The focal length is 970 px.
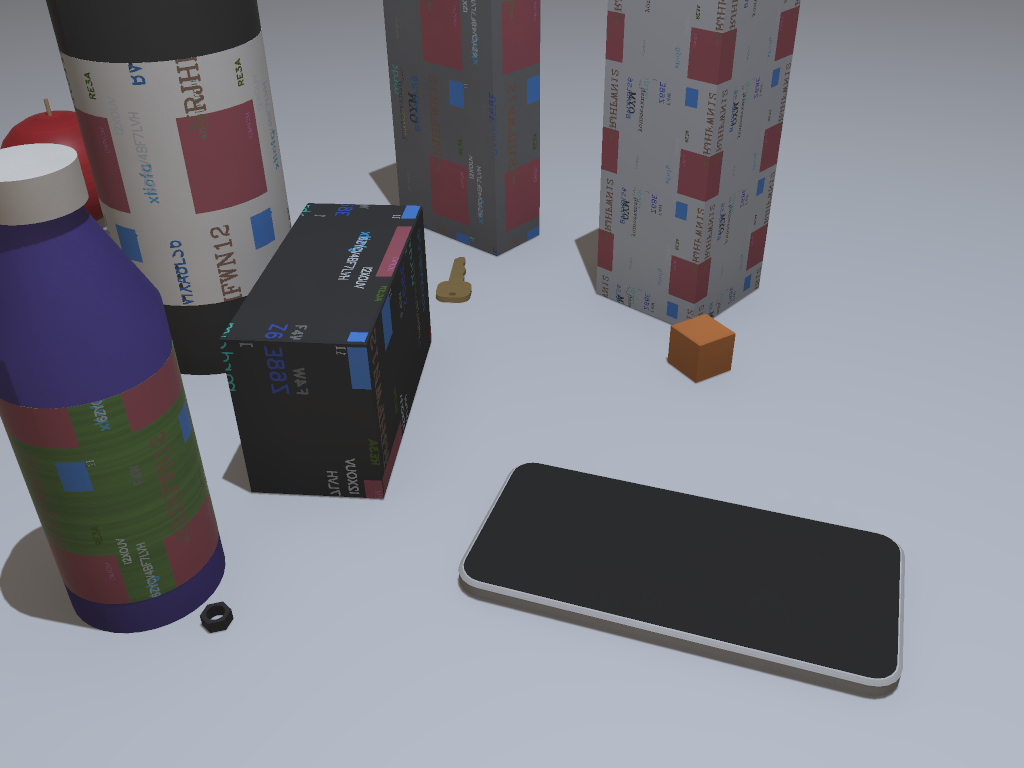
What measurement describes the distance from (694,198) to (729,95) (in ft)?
0.17

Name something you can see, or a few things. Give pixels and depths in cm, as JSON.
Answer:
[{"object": "bottle", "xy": [98, 406], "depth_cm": 29.8}, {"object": "phone", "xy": [696, 575], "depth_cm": 35.8}]

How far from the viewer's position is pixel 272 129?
461mm

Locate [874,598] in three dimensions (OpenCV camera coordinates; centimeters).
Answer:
(13.0, 7.7, 34.8)

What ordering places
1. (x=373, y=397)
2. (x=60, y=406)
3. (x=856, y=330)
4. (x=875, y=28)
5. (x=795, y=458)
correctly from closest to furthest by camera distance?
(x=60, y=406), (x=373, y=397), (x=795, y=458), (x=856, y=330), (x=875, y=28)

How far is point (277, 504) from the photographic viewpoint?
0.41 metres

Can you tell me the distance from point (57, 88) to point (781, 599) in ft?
2.70

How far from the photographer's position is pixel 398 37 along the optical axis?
0.57 m

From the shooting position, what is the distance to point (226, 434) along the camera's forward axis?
448mm

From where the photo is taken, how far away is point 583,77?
2.944ft

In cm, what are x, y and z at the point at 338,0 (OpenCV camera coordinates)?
(-20.8, -46.0, 116.7)

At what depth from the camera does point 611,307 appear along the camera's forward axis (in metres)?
0.54

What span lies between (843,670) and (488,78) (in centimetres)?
36.1

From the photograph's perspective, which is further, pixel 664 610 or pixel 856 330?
pixel 856 330

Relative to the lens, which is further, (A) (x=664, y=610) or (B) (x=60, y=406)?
(A) (x=664, y=610)

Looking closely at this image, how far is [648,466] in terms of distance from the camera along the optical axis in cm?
42.5

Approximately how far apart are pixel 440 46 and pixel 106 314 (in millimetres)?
320

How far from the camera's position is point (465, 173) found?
582 millimetres
